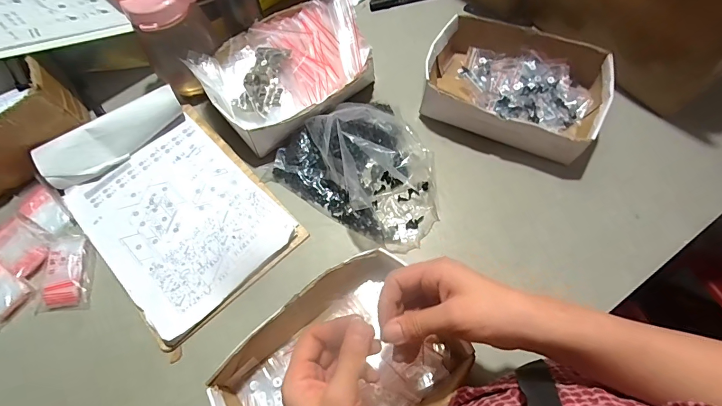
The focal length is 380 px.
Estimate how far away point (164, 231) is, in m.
0.498
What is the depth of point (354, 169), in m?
0.441
